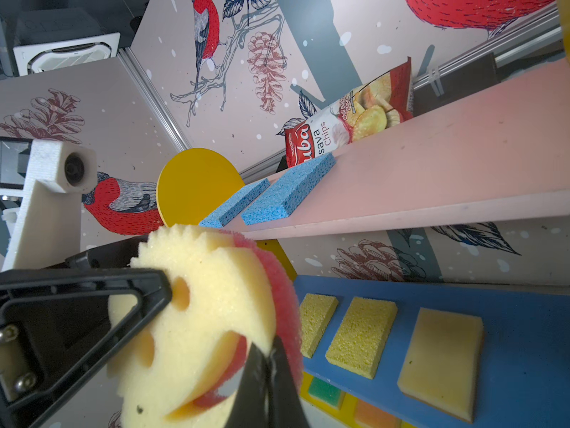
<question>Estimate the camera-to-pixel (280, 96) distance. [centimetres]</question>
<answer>60.2</answer>
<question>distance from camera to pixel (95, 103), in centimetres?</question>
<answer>69.4</answer>
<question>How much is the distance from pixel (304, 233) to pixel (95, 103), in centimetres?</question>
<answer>84.1</answer>
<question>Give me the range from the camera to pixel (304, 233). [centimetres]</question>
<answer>21.7</answer>
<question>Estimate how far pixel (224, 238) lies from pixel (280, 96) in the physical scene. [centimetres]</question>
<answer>57.6</answer>
